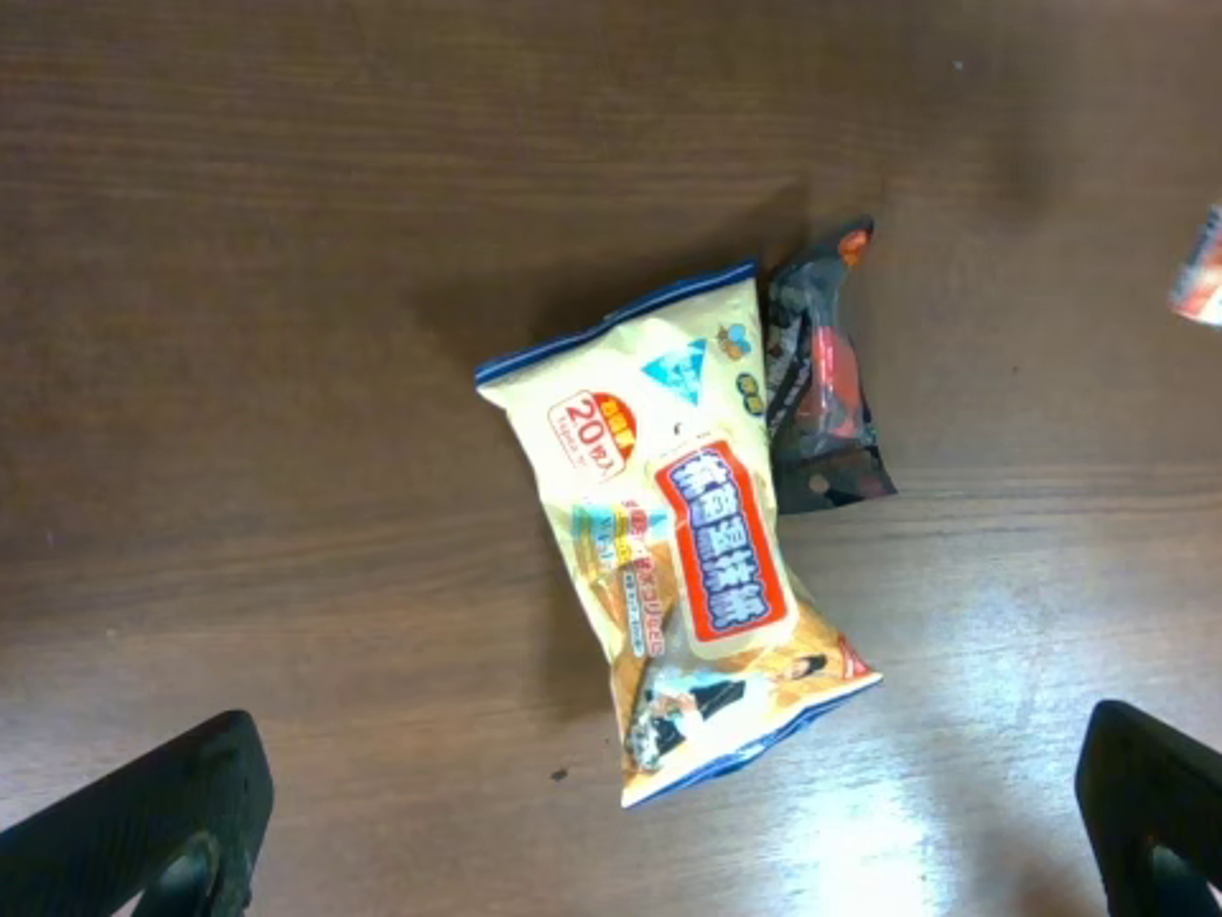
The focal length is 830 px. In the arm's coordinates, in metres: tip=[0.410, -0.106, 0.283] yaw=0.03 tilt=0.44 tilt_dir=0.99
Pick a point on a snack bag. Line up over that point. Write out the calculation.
Snack bag: pixel (630, 398)
Spot straight below the gripper: (509, 469)
Error right in the image ≈ 0.049 m
Error up in the image ≈ 0.033 m
Image right, in the arm's axes = (cos(yaw), sin(yaw)) = (cos(0.03), sin(0.03)) = (1.000, 0.030)
Image up, in the arm's axes = (-sin(yaw), cos(yaw)) = (-0.030, 1.000)
Move = error right × image right + error up × image up = 0.049 × (1.000, 0.030) + 0.033 × (-0.030, 1.000) = (0.048, 0.034) m
New position = tip + move = (0.410, -0.106) + (0.048, 0.034) = (0.458, -0.072) m
Distance to move = √(0.048² + 0.034²) = 0.059 m
Lined up before moving (within 0.02 m)? 0.059 ≥ 0.02, so no
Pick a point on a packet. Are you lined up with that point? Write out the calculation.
Packet: pixel (833, 475)
Spot straight below the gripper: (509, 469)
Error right in the image ≈ 0.155 m
Error up in the image ≈ -0.005 m
Image right, in the arm's axes = (cos(yaw), sin(yaw)) = (cos(0.03), sin(0.03)) = (1.000, 0.030)
Image up, in the arm's axes = (-sin(yaw), cos(yaw)) = (-0.030, 1.000)
Move = error right × image right + error up × image up = 0.155 × (1.000, 0.030) + (-0.005) × (-0.030, 1.000) = (0.155, 0.000) m
New position = tip + move = (0.410, -0.106) + (0.155, 0.000) = (0.565, -0.106) m
Distance to move = √(0.155² + 0.000²) = 0.155 m
Lined up (within 0.02 m)? 0.155 ≥ 0.02, so no
